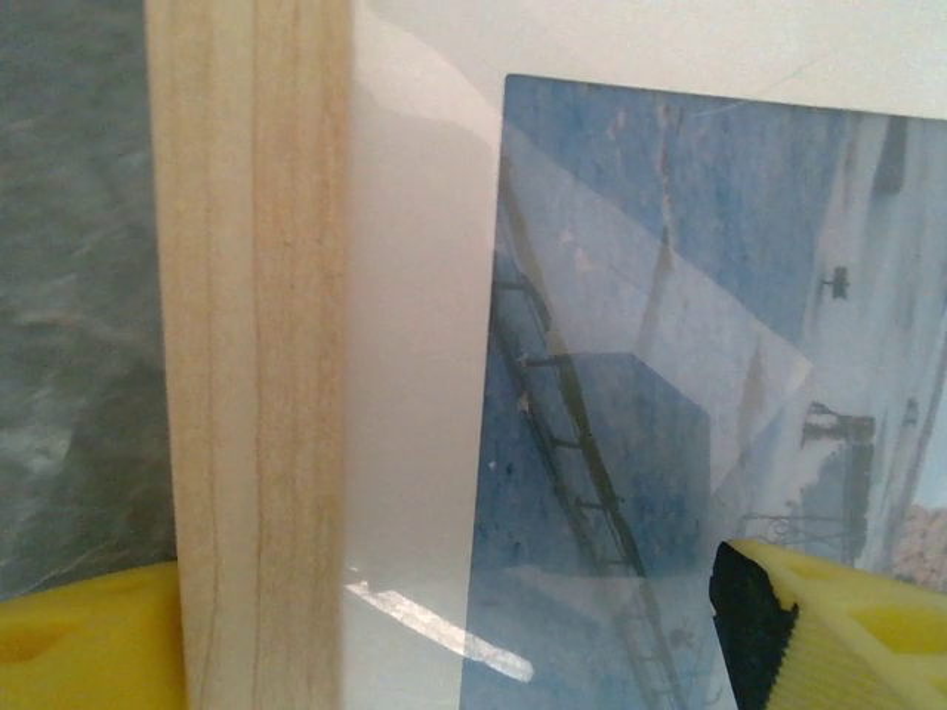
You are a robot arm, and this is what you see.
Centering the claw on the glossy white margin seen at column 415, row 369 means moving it 9 millimetres left and 33 millimetres up.
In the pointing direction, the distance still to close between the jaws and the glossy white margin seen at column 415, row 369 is 8 millimetres.
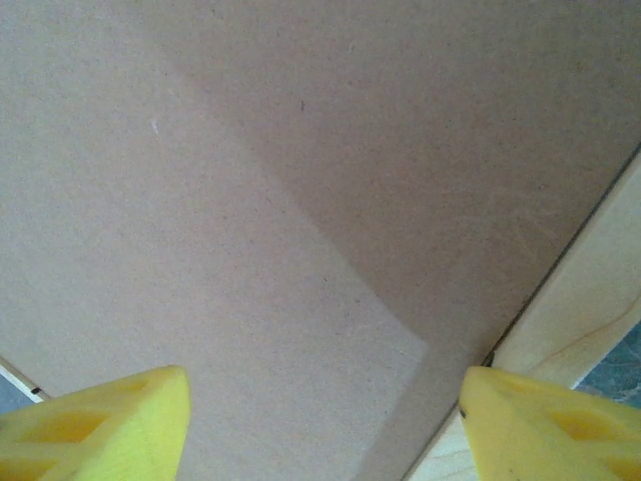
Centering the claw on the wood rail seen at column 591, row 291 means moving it 56 millimetres right and 26 millimetres up.
